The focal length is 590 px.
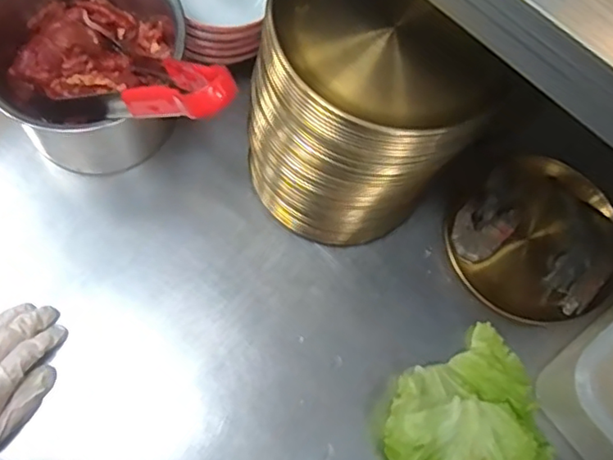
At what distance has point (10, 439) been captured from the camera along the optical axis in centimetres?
47.7

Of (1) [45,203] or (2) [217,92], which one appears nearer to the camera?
(2) [217,92]

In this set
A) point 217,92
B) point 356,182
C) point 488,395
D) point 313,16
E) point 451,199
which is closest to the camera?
point 217,92

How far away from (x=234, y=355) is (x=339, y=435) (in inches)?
4.55

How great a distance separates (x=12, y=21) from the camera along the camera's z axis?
1.698 feet

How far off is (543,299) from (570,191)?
103 millimetres

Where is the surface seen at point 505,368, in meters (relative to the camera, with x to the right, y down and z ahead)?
(0.173, 0.126, 0.556)

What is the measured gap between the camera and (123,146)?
0.548m

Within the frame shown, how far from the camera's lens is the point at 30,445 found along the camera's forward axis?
0.478 m

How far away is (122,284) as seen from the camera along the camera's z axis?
1.735 ft

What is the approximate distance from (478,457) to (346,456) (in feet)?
0.349

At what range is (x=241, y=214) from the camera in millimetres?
564

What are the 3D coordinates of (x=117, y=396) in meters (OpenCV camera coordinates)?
(-0.172, 0.151, 0.504)

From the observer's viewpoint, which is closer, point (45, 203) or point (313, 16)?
point (313, 16)

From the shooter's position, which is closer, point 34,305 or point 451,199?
point 34,305

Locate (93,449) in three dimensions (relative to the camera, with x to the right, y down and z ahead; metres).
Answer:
(-0.188, 0.194, 0.487)

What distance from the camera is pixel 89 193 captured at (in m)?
0.554

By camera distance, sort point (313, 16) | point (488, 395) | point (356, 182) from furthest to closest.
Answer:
point (488, 395)
point (356, 182)
point (313, 16)

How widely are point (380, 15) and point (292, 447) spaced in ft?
1.159

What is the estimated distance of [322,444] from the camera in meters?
0.517

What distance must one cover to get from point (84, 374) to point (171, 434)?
9.6 centimetres

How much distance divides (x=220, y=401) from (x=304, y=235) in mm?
173

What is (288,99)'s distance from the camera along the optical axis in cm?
45.0
